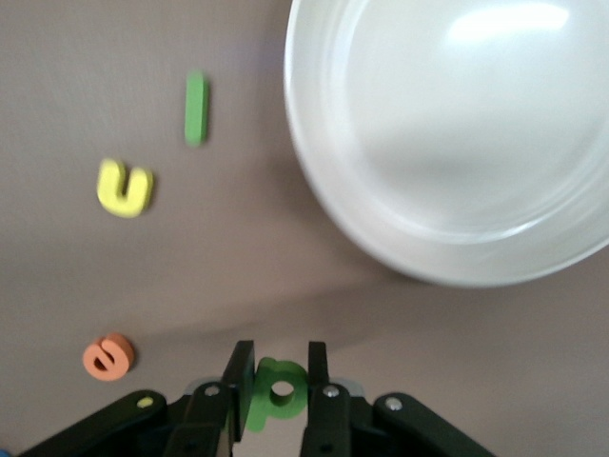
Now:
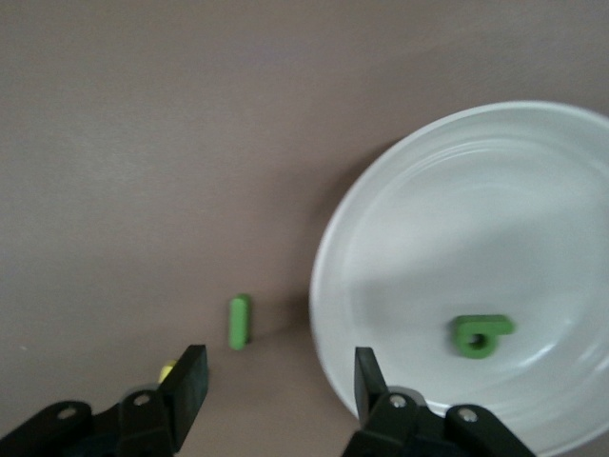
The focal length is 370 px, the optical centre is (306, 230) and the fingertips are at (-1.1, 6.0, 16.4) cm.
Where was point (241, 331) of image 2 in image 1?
[198, 123]
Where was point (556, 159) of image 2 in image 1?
out of view
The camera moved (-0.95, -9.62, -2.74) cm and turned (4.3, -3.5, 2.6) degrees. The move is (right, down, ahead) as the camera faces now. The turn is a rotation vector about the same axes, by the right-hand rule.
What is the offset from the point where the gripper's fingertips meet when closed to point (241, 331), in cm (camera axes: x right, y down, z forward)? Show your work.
In image 1: (198, 123)
Lens distortion: small
Without the rotation = (198, 123) rotated by (-4.3, 3.5, -2.6) degrees = (220, 158)
Parallax in y = 158 - 331 = -173 px
Pixels from centre = 158 - 230 = -72 px
Depth = (focal length × move down - pixels from centre × move ahead) / parallax = (370 × (-9.62) - (-72) × (-2.74)) / (-173) = (-3559.4 - 197.28) / (-173) = -3756.68 / (-173) = 21.7 cm
Right of the camera = (x - centre x) × depth / focal length = (241 - 306) × 21.7 / 370 = -3.8 cm
Down from the camera = (y - centre y) × depth / focal length = (331 - 230) × 21.7 / 370 = 5.9 cm
From the fingertips = (right, down, depth) - fingertips = (-3.8, 5.9, 21.7) - (-1.1, 6.0, 16.4) = (-2.7, -0.1, 5.3) cm
Would the fingertips close on that exact spot? no
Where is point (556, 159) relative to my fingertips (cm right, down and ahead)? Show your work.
In image 1: out of view, so can't triangulate
Depth by eye ≈ 19.2 cm
Right of the camera = (x - centre x) × depth / focal length = (556 - 306) × 19.2 / 370 = 13.0 cm
Down from the camera = (y - centre y) × depth / focal length = (159 - 230) × 19.2 / 370 = -3.7 cm
From the fingertips = (right, down, depth) - fingertips = (13.0, -3.7, 19.2) - (-1.1, 6.0, 16.4) = (14.1, -9.7, 2.8) cm
Would the fingertips close on that exact spot? no
